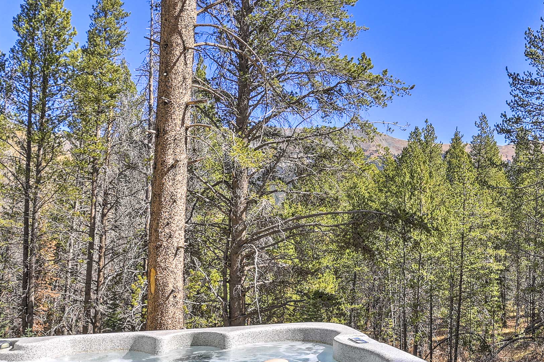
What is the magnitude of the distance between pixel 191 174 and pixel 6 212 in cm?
911

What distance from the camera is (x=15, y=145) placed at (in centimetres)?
1366

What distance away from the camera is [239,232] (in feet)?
25.6

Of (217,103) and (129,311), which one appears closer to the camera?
(217,103)

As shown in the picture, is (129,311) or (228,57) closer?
(228,57)

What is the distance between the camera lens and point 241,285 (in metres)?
7.56

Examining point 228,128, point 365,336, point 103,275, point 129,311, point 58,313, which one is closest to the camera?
point 365,336

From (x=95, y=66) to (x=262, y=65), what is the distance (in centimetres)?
812

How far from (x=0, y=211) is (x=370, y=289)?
1022cm

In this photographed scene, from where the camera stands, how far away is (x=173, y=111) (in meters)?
4.55

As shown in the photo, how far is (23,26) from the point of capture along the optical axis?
42.0ft

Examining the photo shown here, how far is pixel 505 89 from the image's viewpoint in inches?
447

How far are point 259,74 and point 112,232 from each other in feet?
27.0

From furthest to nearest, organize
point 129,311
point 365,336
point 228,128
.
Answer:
point 129,311, point 228,128, point 365,336

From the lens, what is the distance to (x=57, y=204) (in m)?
14.7

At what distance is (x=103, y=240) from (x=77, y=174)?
1673 millimetres

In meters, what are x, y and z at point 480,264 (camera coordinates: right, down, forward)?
(5.57, 2.23, 13.03)

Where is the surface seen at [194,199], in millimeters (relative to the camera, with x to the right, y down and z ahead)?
(-1060, 305, 8590)

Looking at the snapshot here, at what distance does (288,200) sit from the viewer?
8575 mm

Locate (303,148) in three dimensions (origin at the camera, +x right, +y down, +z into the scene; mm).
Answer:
(534, -472, 7821)

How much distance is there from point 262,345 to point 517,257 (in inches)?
543

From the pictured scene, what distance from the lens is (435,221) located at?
36.2ft

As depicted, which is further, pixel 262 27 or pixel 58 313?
pixel 58 313
